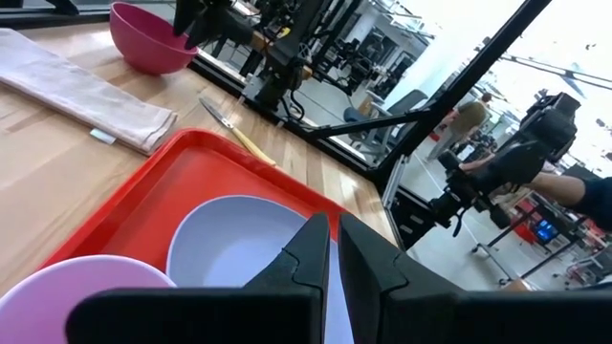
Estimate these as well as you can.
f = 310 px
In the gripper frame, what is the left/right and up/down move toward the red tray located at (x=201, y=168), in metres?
The gripper should go 0.164 metres left and 0.088 metres down.
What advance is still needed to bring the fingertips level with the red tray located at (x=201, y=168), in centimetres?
32.4 centimetres in the pointing direction.
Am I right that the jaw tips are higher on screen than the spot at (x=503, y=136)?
No.
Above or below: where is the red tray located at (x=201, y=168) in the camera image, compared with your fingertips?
In the camera image, the red tray located at (x=201, y=168) is above the fingertips.
